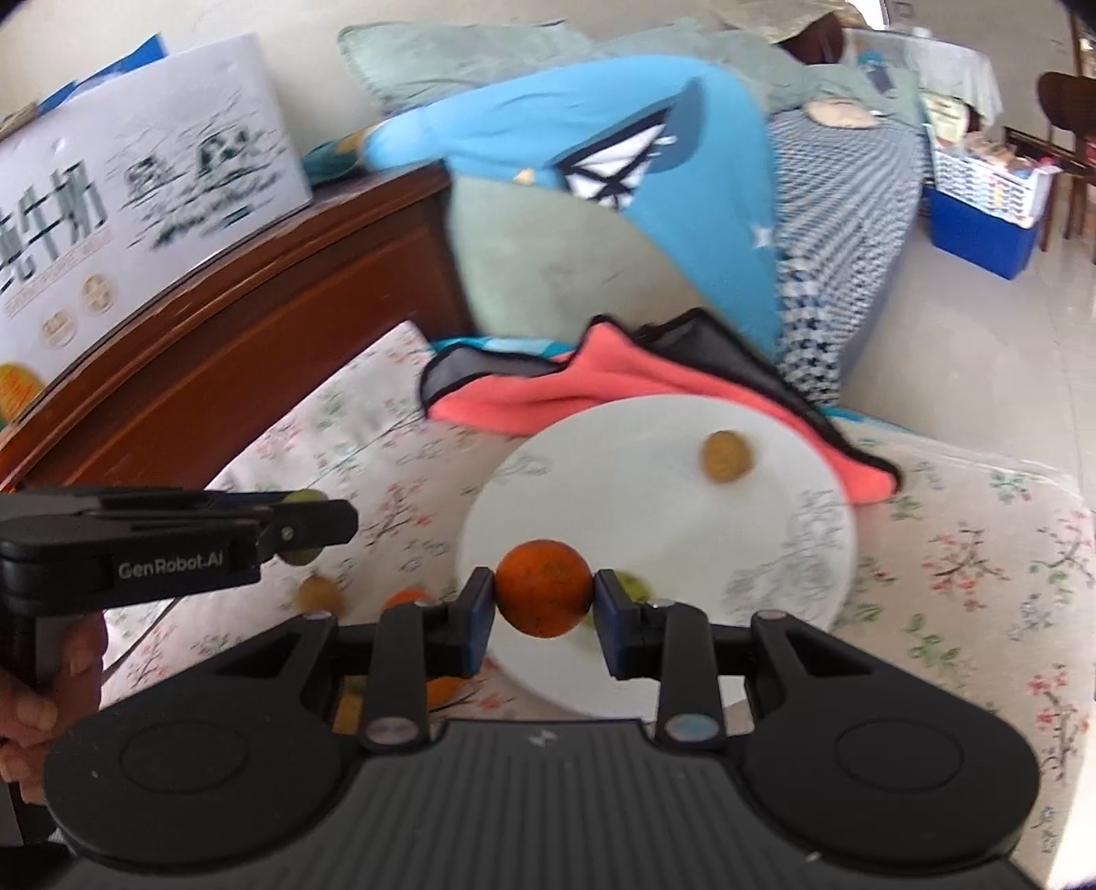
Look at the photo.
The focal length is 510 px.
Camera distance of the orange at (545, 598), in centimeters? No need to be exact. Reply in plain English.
Along the camera's viewing axis, the orange at (545, 598) is 13 centimeters out.

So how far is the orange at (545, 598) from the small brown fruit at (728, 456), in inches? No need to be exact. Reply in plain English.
The segment joining the orange at (545, 598) and the small brown fruit at (728, 456) has a length of 6 inches.

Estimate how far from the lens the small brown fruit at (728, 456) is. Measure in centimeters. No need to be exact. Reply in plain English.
The small brown fruit at (728, 456) sits 26 centimeters from the camera.

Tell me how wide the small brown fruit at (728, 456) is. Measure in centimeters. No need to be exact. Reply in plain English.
From the image, the width of the small brown fruit at (728, 456) is estimated at 3 centimeters.

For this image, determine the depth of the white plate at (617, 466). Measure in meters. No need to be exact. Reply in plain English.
The white plate at (617, 466) is at a depth of 0.30 meters.

